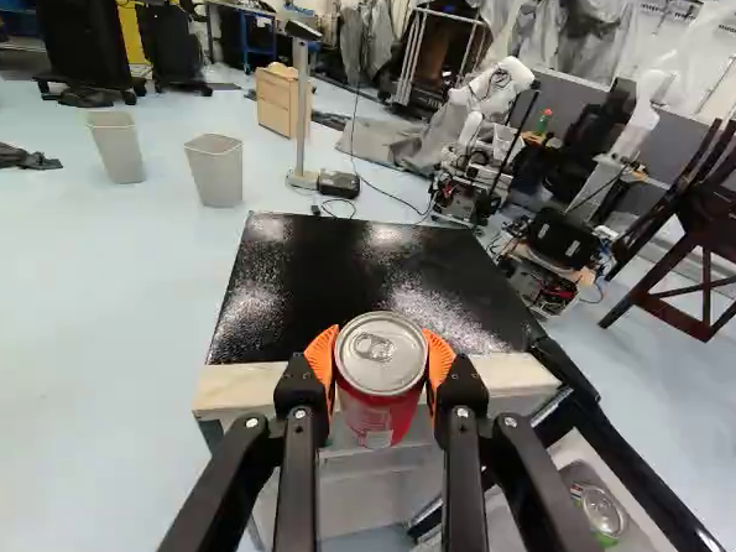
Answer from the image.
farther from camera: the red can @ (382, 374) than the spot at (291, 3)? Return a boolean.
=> False
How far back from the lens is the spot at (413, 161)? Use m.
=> 3.104m.
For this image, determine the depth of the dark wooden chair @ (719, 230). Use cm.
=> 127.1cm.
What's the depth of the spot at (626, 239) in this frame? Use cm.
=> 206.2cm.
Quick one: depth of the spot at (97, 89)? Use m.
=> 3.324m.
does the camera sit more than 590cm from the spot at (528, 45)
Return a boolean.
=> False
